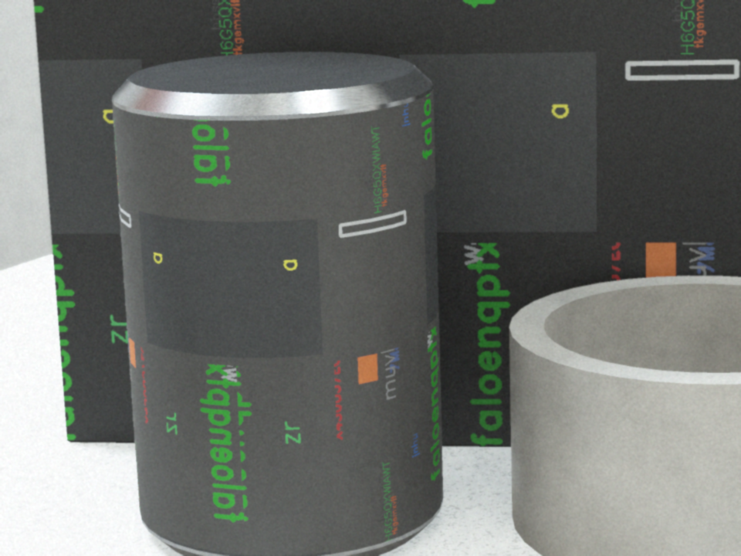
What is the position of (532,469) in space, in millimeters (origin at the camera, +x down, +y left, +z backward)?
(44, -37, -439)

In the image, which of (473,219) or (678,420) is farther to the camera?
(473,219)

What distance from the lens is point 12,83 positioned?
284.0cm

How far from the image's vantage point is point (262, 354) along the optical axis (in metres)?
0.419

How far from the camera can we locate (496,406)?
510 mm

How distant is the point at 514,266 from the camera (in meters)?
0.499

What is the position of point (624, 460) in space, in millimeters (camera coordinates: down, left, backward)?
(40, -55, -416)

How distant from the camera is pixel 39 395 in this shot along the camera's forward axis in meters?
0.571

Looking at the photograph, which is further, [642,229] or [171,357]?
[642,229]

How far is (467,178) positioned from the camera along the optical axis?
0.495 m

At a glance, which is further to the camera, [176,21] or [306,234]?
[176,21]

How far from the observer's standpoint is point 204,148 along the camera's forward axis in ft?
1.346

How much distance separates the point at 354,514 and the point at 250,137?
9.0cm

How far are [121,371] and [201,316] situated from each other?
4.15 inches

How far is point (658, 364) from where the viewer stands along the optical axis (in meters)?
0.490

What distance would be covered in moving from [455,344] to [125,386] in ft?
0.300

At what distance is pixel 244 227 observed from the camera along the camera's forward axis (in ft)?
1.354

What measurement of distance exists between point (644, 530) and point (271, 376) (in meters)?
0.088

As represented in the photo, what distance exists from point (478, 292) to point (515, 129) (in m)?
0.045

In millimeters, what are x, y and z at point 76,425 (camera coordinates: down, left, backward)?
(41, 81, -526)

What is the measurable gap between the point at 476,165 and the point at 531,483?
0.094 metres
